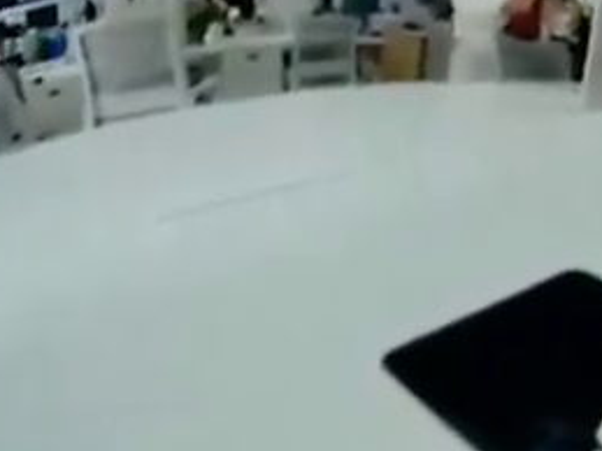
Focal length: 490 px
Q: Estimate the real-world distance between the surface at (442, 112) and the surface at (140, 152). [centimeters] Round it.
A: They're about 62 centimeters apart.
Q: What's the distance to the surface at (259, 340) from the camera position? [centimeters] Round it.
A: Estimated at 35 centimeters.
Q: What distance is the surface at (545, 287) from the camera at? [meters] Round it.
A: 0.38 meters from the camera.
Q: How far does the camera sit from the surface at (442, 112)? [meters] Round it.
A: About 1.02 meters from the camera.
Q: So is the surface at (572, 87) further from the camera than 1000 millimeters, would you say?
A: yes
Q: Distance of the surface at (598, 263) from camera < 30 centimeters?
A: no
